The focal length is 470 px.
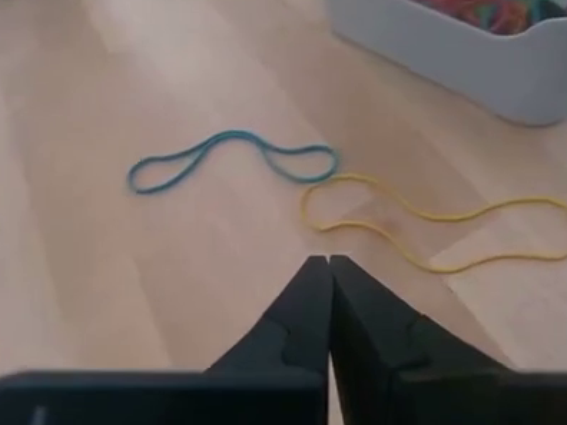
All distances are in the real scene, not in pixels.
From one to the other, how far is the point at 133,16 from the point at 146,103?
11.7cm

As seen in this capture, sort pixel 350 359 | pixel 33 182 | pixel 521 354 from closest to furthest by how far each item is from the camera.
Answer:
pixel 350 359
pixel 521 354
pixel 33 182

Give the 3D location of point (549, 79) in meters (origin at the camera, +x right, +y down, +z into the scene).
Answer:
(0.134, -0.067, 0.235)

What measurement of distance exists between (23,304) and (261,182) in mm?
159

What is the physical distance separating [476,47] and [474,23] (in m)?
0.04

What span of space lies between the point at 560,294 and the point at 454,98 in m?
0.13

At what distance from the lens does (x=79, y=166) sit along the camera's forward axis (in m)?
0.32

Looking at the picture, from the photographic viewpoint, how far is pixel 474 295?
0.23m

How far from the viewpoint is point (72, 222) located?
0.978ft

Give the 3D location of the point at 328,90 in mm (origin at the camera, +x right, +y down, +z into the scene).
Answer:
(30, -83, 315)

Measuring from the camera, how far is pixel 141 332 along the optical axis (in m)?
0.25

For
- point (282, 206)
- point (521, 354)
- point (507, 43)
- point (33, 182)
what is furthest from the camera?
point (33, 182)

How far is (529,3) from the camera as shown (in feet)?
0.92

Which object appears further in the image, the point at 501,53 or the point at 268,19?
the point at 268,19

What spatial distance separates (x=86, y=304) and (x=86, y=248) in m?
0.04

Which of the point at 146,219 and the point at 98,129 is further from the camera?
the point at 98,129

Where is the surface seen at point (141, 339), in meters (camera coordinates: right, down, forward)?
(-0.076, 0.068, 0.246)

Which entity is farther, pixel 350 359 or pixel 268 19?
pixel 268 19

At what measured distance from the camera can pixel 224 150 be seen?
0.30 meters

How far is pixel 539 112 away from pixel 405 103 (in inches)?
3.00

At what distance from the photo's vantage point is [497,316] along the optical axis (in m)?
0.22

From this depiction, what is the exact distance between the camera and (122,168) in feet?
1.03

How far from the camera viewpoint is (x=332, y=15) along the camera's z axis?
0.32 m
